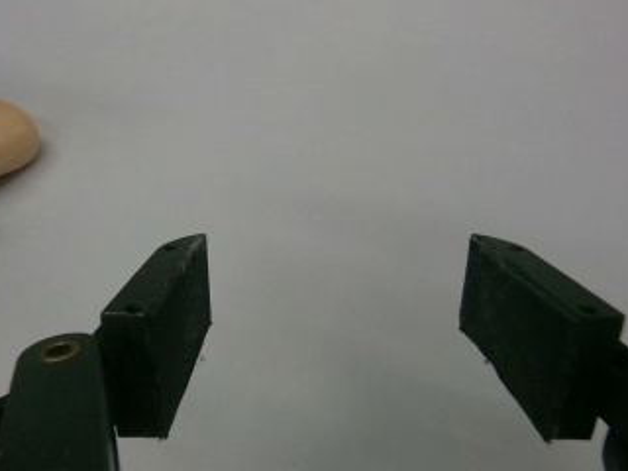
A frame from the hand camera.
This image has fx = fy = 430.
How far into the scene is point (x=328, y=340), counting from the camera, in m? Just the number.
0.146
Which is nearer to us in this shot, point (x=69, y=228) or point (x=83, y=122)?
point (x=69, y=228)
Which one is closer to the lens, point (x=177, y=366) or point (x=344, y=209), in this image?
point (x=177, y=366)
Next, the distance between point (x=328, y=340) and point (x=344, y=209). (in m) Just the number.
0.061
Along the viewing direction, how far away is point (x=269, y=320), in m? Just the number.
0.151
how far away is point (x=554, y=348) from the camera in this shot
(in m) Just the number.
0.072
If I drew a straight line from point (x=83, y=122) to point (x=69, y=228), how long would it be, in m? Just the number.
0.079
